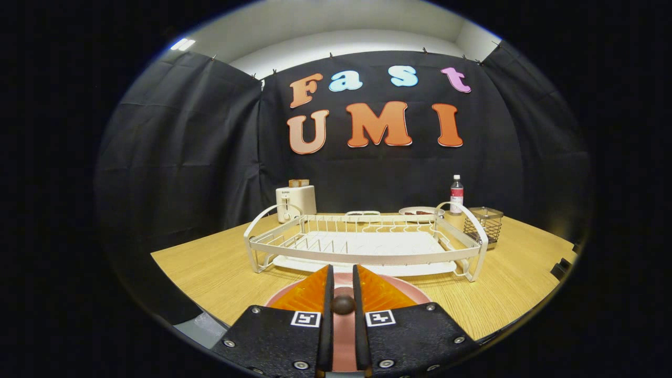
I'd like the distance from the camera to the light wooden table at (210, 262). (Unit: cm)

From the lens, the light wooden table at (210, 262) is about 28.3 cm away.

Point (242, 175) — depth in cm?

The estimated depth of point (242, 175) from the camera is 97.2 cm.

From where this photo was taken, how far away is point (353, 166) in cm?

Relative to the camera, point (353, 166) sits at a depth of 91.5 cm.

